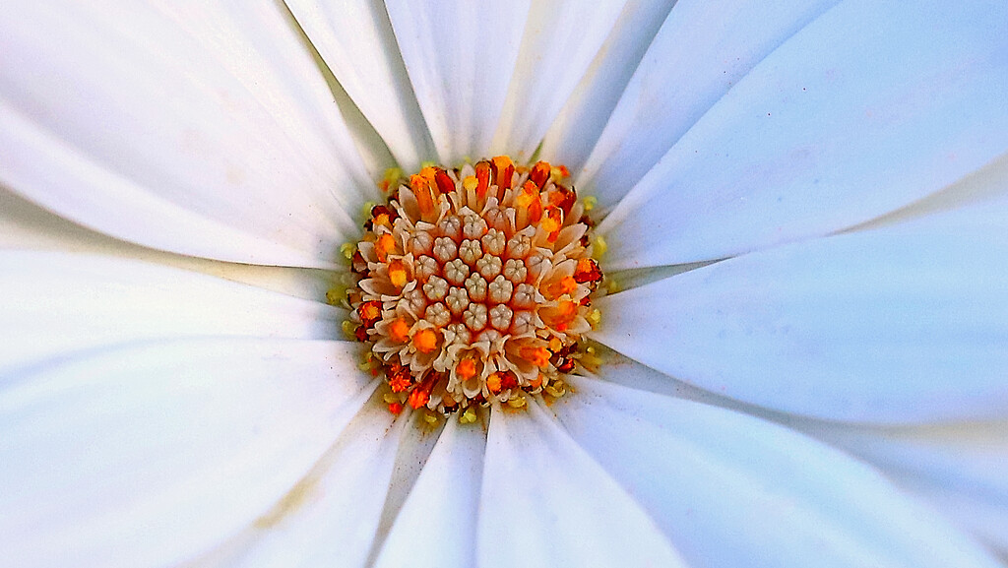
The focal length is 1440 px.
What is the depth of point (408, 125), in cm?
6.6
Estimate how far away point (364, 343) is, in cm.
6.4
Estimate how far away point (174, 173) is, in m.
0.058
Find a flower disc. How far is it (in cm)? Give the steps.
Position in the image: (473, 285)
Edges: (387, 401), (562, 168)
Apparent size = √((562 - 387)² + (401 - 168)²) = 291 px
Physical size ≈ 1.3 cm
Depth = focal length · physical size / apparent size = 1440 · 1.3 / 291 = 6.4 cm
